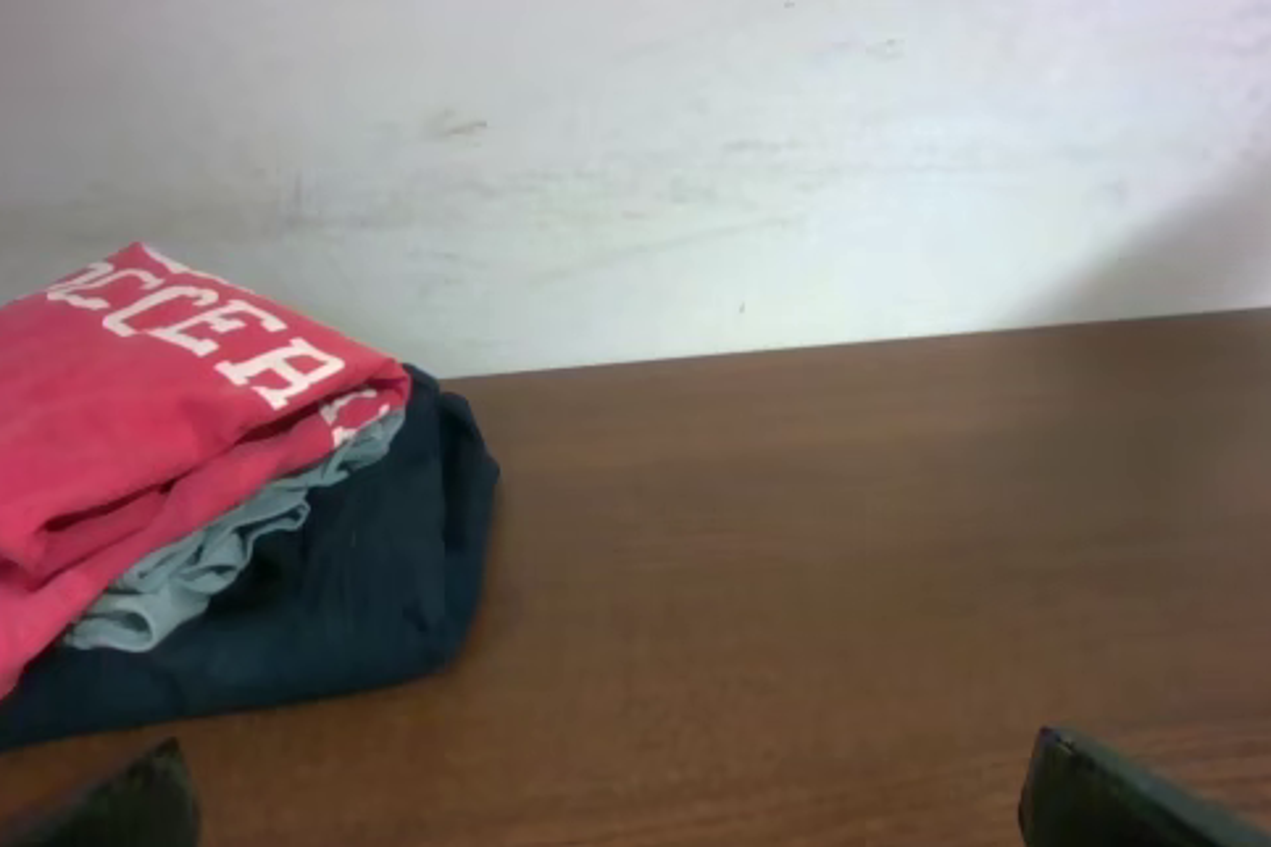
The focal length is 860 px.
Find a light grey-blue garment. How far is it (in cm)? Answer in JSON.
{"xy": [159, 595], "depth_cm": 31.8}
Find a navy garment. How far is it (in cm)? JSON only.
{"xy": [340, 619], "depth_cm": 33.5}
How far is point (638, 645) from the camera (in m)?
0.365
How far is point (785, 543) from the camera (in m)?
0.422
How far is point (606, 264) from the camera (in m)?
0.596
